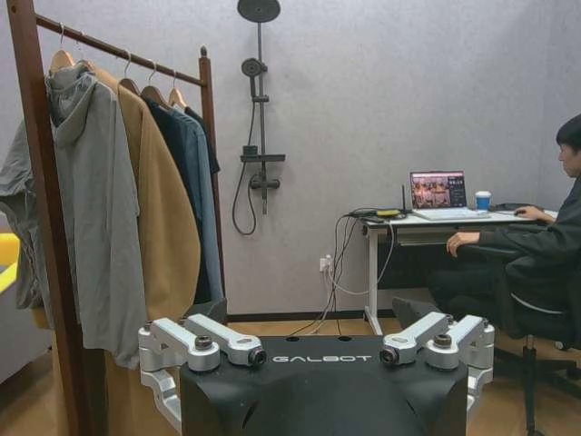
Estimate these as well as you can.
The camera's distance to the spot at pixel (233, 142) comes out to 227 cm.
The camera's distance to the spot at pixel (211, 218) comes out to 112 cm.
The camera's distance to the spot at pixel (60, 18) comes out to 213 cm.
